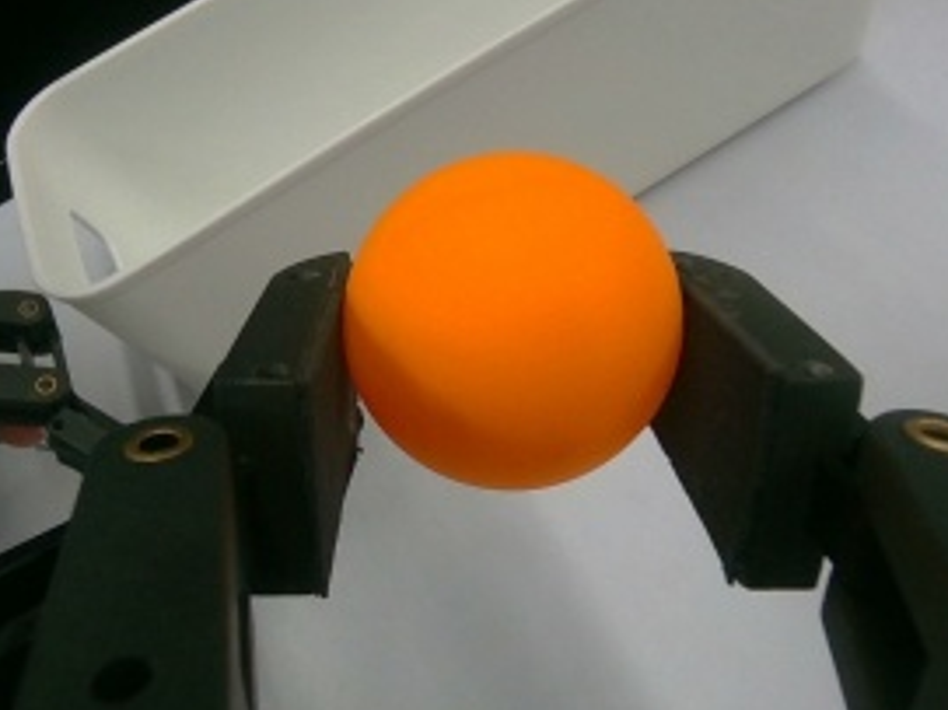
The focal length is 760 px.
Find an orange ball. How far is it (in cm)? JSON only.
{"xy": [515, 302], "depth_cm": 8.5}
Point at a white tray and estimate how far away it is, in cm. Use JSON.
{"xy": [592, 36], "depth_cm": 20.6}
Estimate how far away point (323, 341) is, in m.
0.085
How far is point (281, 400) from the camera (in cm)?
7.5
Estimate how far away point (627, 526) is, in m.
0.217
